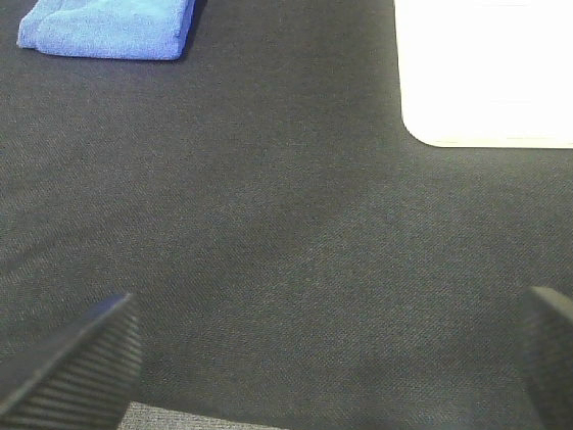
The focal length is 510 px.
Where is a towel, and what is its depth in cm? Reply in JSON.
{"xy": [113, 13], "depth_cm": 50.4}
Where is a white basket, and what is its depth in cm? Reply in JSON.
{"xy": [511, 69], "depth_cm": 43.9}
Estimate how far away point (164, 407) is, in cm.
31.5
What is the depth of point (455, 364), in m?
0.325
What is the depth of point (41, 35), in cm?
49.1
